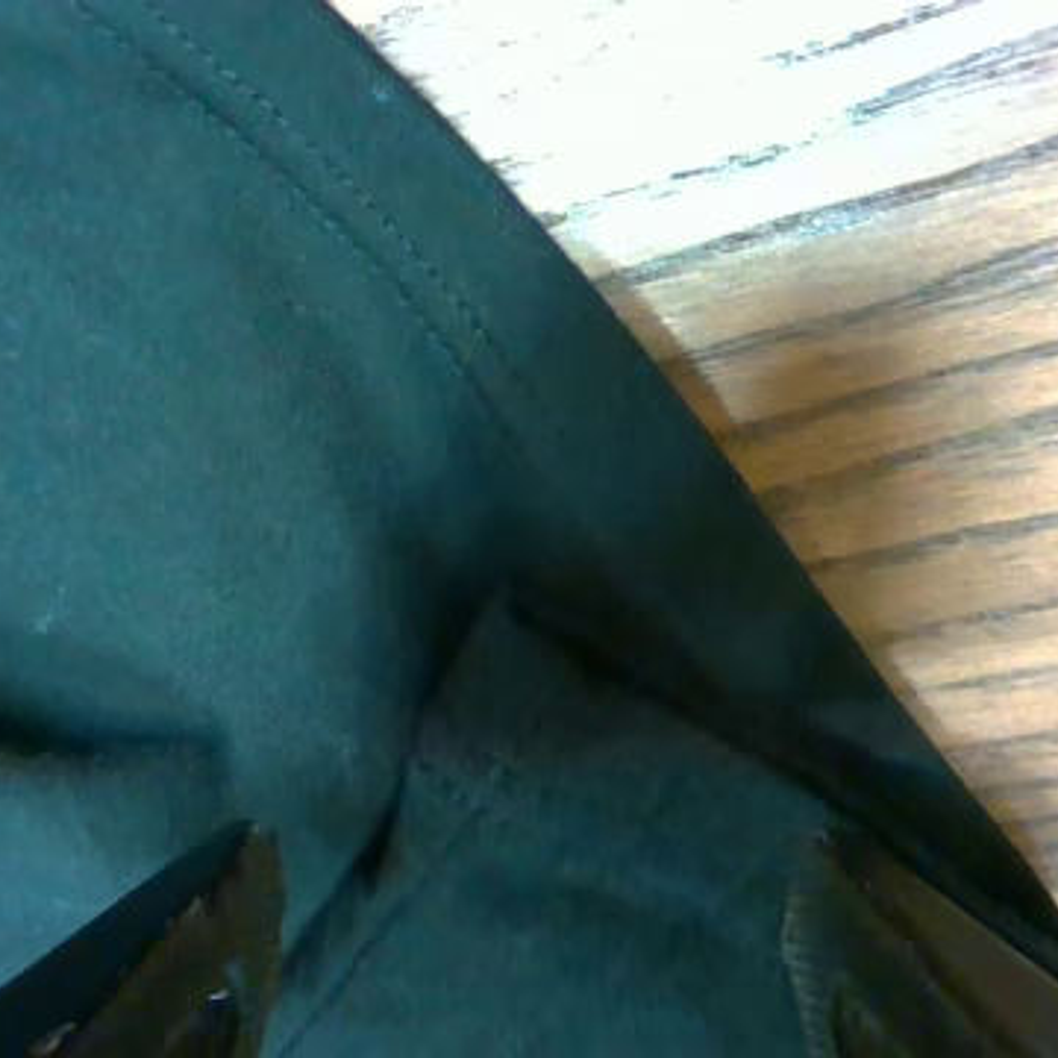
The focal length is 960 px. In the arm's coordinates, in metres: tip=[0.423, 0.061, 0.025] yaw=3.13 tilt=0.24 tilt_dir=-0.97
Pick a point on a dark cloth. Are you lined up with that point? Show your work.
Dark cloth: pixel (177, 509)
Going straight down, the gripper lands at: (565, 739)
Gap right in the image ~ -0.054 m
Gap up in the image ~ 0.027 m
Image right, in the arm's axes = (cos(yaw), sin(yaw)) = (cos(3.13), sin(3.13)) = (-1.000, 0.012)
Image up, in the arm's axes = (-sin(yaw), cos(yaw)) = (-0.012, -1.000)
Move = gap right * image right + gap up * image up = -0.054 * (-1.000, 0.012) + 0.027 * (-0.012, -1.000) = (0.054, -0.028) m
Goal = tip + move = (0.423, 0.061) + (0.054, -0.028) = (0.477, 0.033) m
Length of the move = sqrt(0.054**2 + (-0.028)**2) = 0.061 m
Lined up (within 0.02 m)? 0.061 >= 0.02, so no
